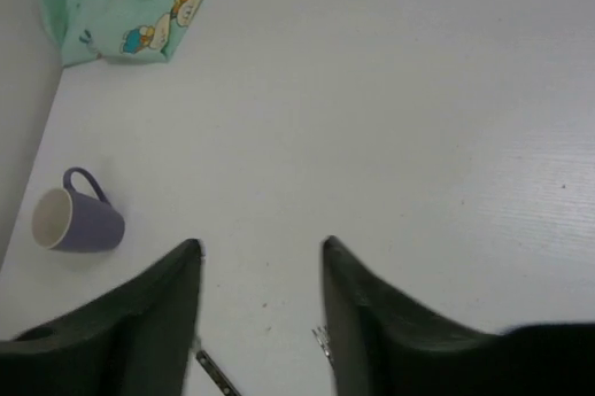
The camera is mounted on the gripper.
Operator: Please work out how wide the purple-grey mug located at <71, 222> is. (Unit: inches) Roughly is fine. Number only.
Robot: 4
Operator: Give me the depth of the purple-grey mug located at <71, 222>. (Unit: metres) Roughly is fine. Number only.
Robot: 0.57
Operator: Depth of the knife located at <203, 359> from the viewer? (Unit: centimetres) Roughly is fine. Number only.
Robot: 53
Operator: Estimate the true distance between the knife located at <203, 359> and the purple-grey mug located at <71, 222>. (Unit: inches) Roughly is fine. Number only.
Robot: 9
